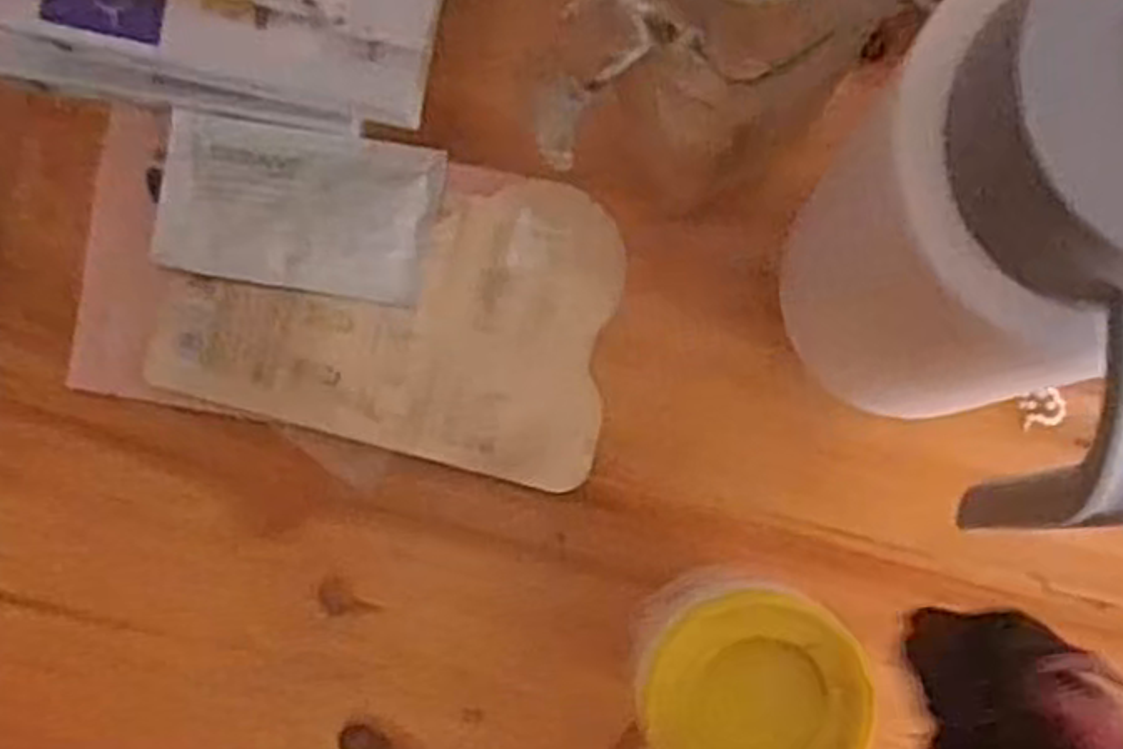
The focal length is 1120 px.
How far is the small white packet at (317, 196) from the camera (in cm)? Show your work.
Endpoints: (157, 186), (432, 229)
Real size ≈ 12.2 cm
Size in the image = √((432 - 157)² + (229 - 186)²) = 278 px
Depth = focal length × real size / size in the image = 1120 × 12.2 / 278 = 49.2 cm
